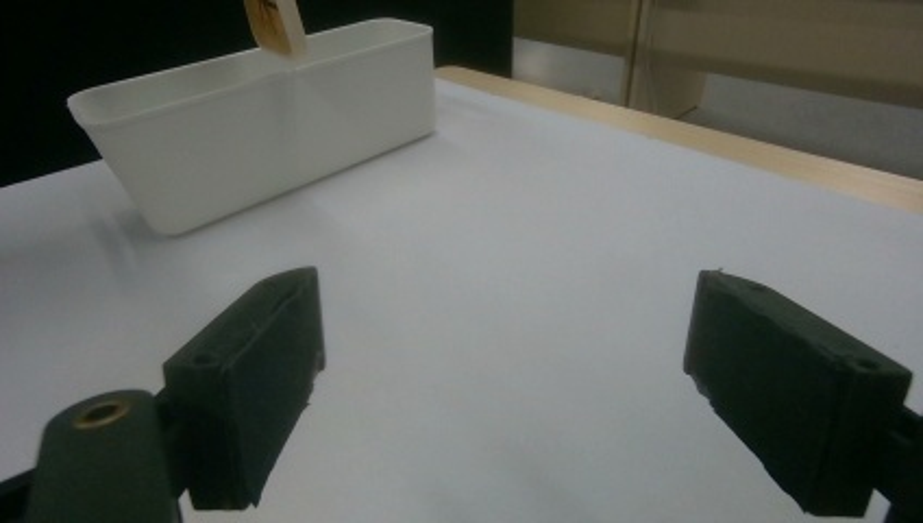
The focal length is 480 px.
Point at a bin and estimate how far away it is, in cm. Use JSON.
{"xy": [262, 120], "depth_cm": 35.1}
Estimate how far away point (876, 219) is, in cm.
30.6
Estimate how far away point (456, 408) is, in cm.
22.1
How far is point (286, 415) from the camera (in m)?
0.08
